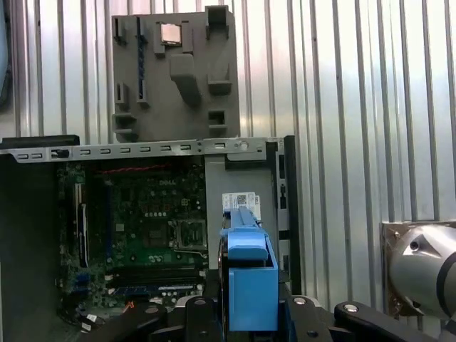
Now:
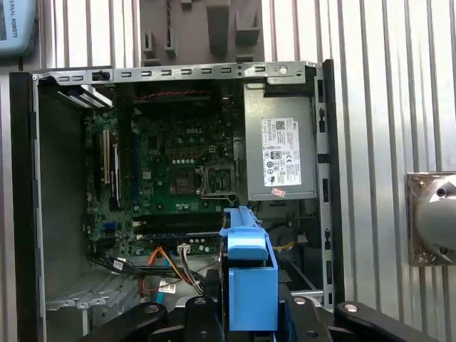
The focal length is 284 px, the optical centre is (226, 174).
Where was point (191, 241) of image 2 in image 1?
[163, 294]
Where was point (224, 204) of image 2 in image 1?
[197, 257]
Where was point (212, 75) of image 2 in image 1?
[172, 152]
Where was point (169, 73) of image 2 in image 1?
[128, 151]
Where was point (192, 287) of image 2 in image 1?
hidden
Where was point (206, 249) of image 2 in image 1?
hidden
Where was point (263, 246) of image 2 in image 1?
on the gripper
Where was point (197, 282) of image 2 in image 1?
hidden
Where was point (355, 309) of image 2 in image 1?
on the gripper
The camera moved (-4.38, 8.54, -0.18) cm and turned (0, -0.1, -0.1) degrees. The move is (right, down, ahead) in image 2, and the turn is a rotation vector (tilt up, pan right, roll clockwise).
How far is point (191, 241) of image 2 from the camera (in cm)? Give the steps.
Same point in image 1: (163, 294)
Lens distortion: small
Without the rotation = (163, 294) rotated by (0, 0.1, 0.1) degrees = (163, 294)
Shift in y = 294 - 241 = 53 px
Pixels from centre = 294 - 174 = 120 px
Depth = (focal length · move down - pixels from centre · move ahead) / shift = (284 · 8.54 - 120 · (-0.18)) / 53 = (2425.36 - (-21.6)) / 53 = 2446.96 / 53 = 46.2 cm
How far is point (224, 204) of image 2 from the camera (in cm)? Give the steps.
Same point in image 1: (197, 257)
Lens distortion: small
Without the rotation = (197, 257) rotated by (0, 0.1, 0.1) degrees = (197, 257)
Shift in y = 257 - 204 = 53 px
Pixels from centre = 257 - 174 = 83 px
Depth = (focal length · move down - pixels from centre · move ahead) / shift = (284 · 8.54 - 83 · (-0.18)) / 53 = (2425.36 - (-14.94)) / 53 = 2440.3 / 53 = 46.0 cm
